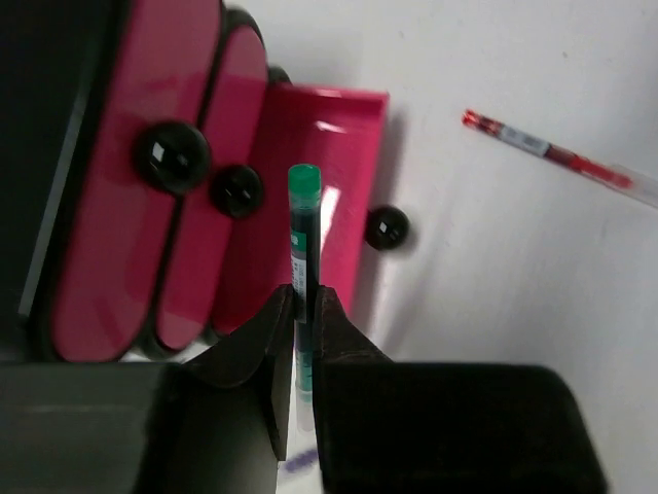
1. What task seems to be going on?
Putting pens into a drawer
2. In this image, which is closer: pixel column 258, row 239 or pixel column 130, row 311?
pixel column 130, row 311
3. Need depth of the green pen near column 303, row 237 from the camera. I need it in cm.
I'd estimate 12.6 centimetres.
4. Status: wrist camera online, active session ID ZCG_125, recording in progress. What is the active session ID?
ZCG_125
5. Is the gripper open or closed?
The gripper is closed around an object.
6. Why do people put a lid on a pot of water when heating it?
A lid traps heat and steam, so the water boils sooner.
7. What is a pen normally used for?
A pen is normally used for writing or drawing.
